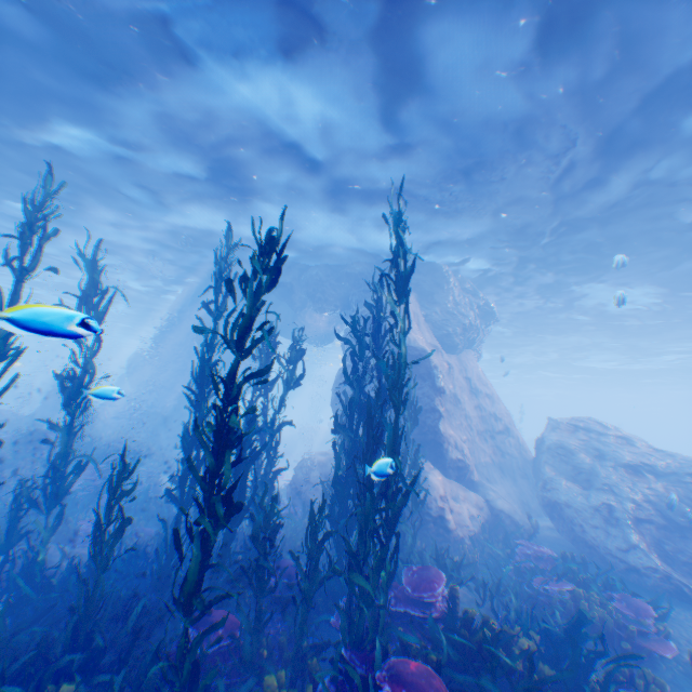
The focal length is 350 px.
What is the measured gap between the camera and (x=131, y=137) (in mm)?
11461

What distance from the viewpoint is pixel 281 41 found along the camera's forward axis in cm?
795

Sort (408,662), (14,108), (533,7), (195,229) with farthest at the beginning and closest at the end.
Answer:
1. (195,229)
2. (14,108)
3. (533,7)
4. (408,662)

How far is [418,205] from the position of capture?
13391mm

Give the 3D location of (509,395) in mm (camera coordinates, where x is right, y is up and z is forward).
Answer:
(35449, -10646, 74875)

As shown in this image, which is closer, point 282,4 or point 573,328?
point 282,4

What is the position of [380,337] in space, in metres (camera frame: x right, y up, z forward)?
(0.79, 0.19, 8.00)

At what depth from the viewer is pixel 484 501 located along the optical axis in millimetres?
12039

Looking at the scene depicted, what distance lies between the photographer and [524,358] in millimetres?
37719

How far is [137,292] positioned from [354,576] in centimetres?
3083

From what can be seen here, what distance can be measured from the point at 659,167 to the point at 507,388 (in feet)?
195

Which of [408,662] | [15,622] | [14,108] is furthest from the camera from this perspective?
[14,108]

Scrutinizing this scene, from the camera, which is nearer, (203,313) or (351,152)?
(351,152)

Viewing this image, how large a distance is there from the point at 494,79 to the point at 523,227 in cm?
701

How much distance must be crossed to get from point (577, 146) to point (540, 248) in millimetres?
6040

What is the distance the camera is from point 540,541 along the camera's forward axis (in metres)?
11.0

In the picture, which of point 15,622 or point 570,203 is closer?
point 15,622

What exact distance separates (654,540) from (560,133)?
11917 mm

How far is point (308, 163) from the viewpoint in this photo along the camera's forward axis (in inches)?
463

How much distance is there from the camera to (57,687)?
423cm

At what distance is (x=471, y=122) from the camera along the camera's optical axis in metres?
9.51

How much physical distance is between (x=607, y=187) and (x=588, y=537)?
11.1 meters

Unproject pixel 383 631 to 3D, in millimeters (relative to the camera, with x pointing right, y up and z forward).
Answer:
(547, -4194, 5074)
